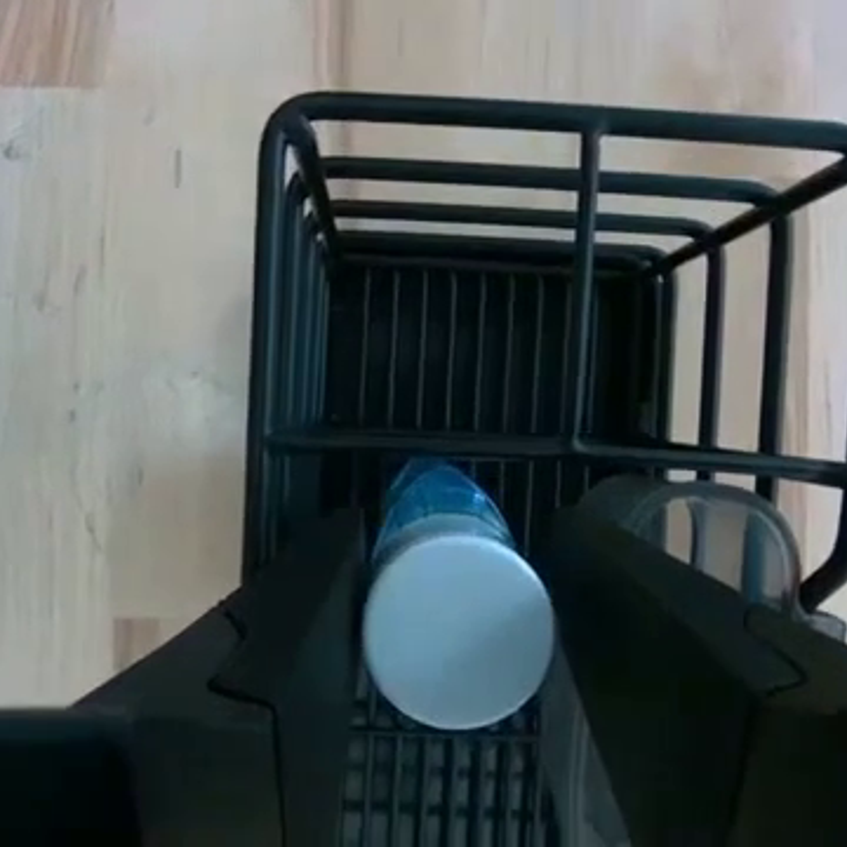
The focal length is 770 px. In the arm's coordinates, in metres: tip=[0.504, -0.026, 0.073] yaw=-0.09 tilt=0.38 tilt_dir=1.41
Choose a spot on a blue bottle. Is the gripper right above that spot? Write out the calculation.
Blue bottle: pixel (457, 617)
Going straight down, the gripper lands at: (474, 546)
Error right in the picture ≈ -0.005 m
Error up in the picture ≈ -0.004 m
Picture right, in the arm's axes = (cos(yaw), sin(yaw)) = (cos(-0.09), sin(-0.09)) = (0.996, -0.090)
Picture up, in the arm's axes = (-sin(yaw), cos(yaw)) = (0.090, 0.996)
Move = error right * picture right + error up * picture up = -0.005 * (0.996, -0.090) + (-0.004) * (0.090, 0.996) = (-0.005, -0.004) m
New position = tip + move = (0.504, -0.026) + (-0.005, -0.004) = (0.499, -0.030) m
Length of the move = sqrt((-0.005)^2 + (-0.004)^2) = 0.006 m
Lined up (within 0.02 m)? 0.006 < 0.02, so yes
